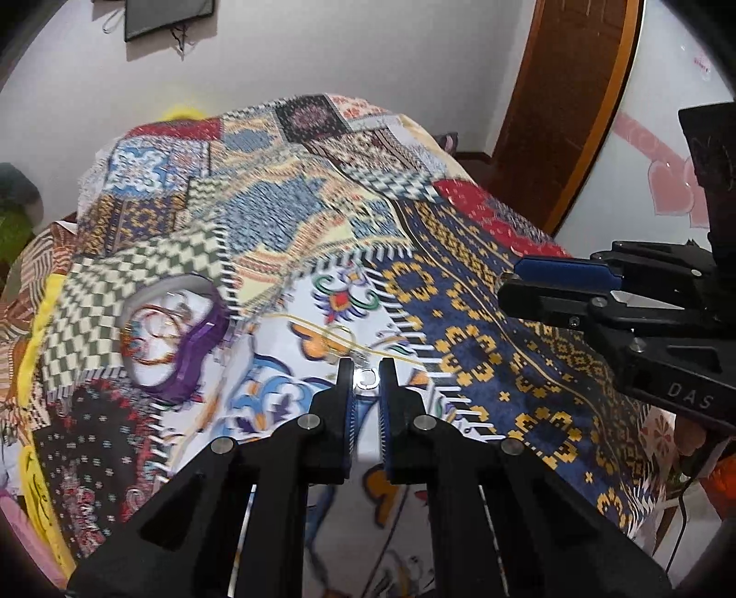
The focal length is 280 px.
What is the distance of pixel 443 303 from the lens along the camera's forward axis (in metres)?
0.195

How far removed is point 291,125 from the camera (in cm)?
57.6

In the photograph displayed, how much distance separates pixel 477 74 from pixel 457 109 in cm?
31.3

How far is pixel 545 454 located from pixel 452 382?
0.229ft

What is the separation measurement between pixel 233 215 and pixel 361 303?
18.5 centimetres

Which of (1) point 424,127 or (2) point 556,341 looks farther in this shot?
(1) point 424,127

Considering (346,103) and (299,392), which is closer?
(299,392)

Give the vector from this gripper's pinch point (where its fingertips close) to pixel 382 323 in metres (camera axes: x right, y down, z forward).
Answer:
(0.010, -0.017, 0.054)

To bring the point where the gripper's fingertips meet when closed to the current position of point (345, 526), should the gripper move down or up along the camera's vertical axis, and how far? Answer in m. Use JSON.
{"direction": "down", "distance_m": 0.068}

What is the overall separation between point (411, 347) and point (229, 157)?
52.9 cm

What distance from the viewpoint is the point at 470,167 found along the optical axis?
1871 mm

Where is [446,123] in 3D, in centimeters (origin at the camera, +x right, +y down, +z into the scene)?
(53.1, -117.5, 160.7)

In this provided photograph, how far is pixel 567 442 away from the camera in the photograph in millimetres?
106

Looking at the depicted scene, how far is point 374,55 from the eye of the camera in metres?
1.055

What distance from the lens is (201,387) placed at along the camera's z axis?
0.174 meters

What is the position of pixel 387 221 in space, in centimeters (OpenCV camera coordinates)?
(1.7, -7.1, 26.0)

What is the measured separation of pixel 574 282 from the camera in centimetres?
11.5

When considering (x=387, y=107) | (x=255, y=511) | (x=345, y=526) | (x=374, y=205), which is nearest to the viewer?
(x=255, y=511)

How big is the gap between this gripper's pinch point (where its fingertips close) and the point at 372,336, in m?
0.047

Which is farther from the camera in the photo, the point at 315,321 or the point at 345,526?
the point at 315,321

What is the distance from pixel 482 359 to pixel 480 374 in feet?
0.037

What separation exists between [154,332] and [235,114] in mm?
702

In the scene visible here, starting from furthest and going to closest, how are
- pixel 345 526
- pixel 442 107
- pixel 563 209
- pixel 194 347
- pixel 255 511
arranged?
pixel 442 107
pixel 563 209
pixel 194 347
pixel 345 526
pixel 255 511

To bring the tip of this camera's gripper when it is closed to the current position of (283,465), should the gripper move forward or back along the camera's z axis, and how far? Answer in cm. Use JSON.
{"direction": "back", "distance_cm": 7.0}

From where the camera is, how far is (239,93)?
0.942m

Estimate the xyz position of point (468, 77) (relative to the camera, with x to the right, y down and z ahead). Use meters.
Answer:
(0.648, -1.426, 1.337)

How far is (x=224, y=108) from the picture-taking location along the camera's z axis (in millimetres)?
963
